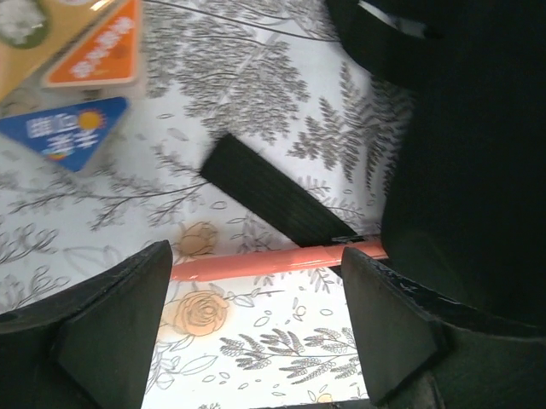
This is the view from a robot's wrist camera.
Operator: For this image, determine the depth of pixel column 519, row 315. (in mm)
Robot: 132
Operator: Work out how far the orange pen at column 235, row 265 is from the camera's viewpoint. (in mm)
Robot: 184
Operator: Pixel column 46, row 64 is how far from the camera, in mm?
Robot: 143
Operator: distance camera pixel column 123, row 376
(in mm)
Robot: 97
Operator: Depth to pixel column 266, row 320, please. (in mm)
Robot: 202
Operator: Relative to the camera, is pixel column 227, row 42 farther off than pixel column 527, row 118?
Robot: yes
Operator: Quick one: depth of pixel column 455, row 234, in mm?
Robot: 152
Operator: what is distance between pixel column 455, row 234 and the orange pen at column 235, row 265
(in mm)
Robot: 101
